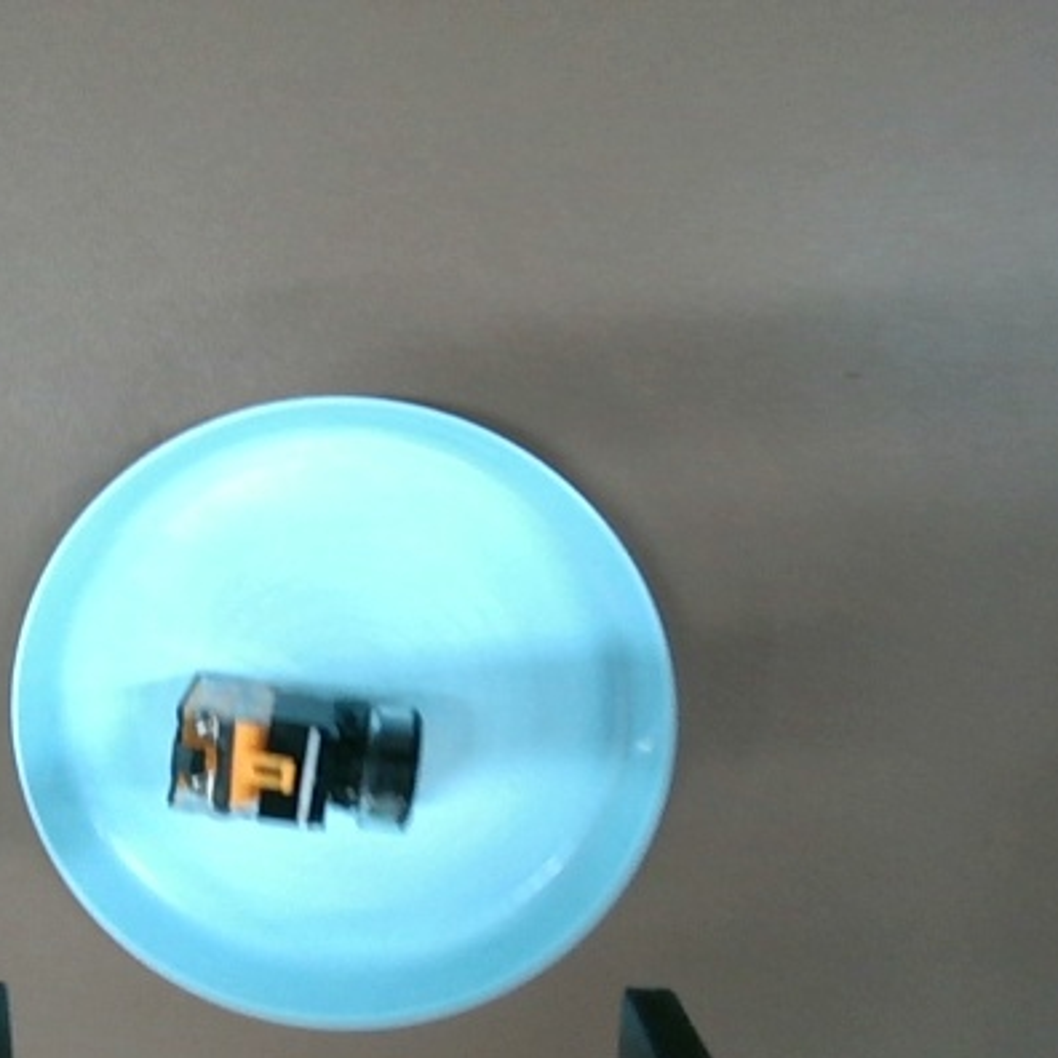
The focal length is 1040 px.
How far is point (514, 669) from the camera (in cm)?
29.9
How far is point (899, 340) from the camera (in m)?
0.281
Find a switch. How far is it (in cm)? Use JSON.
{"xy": [297, 760], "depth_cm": 27.5}
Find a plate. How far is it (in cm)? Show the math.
Location: (562, 613)
Opposite edges: (12, 714), (677, 714)
Size in the image = 677 - 12 = 665 px
Real size: about 18.6 cm
Distance from the camera = focal length * real size / size in the image = 1040 * 18.6 / 665 = 29.1 cm
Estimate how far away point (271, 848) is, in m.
0.315
